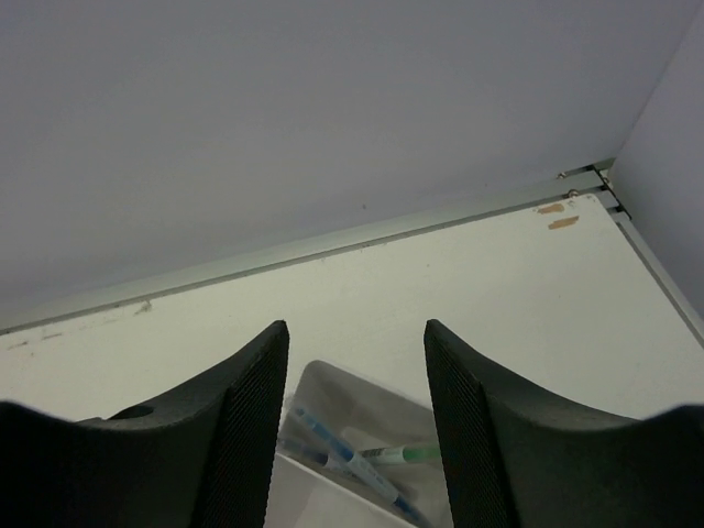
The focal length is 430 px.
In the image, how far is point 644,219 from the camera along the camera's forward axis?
43.3 centimetres

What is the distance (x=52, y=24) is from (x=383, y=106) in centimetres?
21.4

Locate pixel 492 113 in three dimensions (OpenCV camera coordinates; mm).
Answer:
(113, -135, 371)

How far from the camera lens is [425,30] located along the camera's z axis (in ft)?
0.961

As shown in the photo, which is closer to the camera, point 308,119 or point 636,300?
point 308,119

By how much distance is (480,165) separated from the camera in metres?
0.421

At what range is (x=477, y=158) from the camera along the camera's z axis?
1.357ft

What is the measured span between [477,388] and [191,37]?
0.891ft

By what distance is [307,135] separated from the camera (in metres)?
0.344

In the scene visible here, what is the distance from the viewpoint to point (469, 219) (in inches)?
17.02

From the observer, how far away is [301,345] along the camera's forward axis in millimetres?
365

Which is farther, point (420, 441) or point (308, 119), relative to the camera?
point (308, 119)

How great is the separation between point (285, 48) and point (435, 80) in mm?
117

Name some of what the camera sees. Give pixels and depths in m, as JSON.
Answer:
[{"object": "green pen", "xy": [413, 451], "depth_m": 0.225}, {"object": "blue pen", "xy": [341, 451], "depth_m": 0.223}]

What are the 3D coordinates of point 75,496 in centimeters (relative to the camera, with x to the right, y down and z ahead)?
(-3.0, 2.3, 4.4)

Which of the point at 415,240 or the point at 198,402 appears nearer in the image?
the point at 198,402

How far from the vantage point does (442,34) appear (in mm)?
299

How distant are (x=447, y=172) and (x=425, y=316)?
0.476 feet
